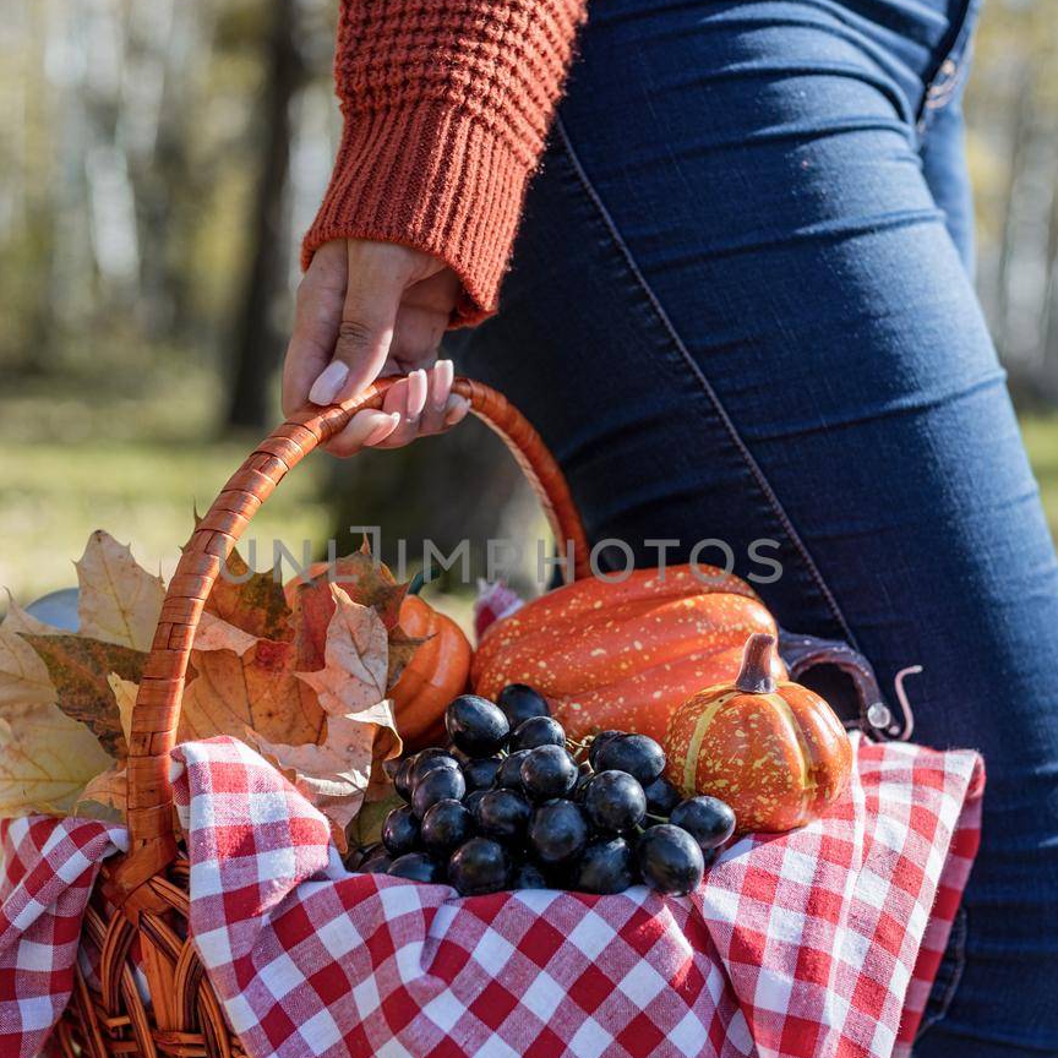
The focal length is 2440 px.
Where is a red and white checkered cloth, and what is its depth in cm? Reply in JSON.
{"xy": [495, 1053], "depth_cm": 96.6}
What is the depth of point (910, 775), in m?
1.06
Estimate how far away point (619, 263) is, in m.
1.14
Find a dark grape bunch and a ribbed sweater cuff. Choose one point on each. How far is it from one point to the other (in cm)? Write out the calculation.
Dark grape bunch: pixel (541, 806), depth ≈ 102.6 cm
Ribbed sweater cuff: pixel (427, 195), depth ≈ 106.4 cm
Gap in the image plane ≈ 26.7 cm
Depth gap = 106.4 - 102.6 = 3.8 cm
Total distance = sqrt(gap in the image plane^2 + depth gap^2) = sqrt(26.7^2 + 3.8^2) = 27.0 cm
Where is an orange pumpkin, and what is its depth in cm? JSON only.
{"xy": [626, 648], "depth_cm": 113.6}
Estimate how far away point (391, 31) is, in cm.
109.0
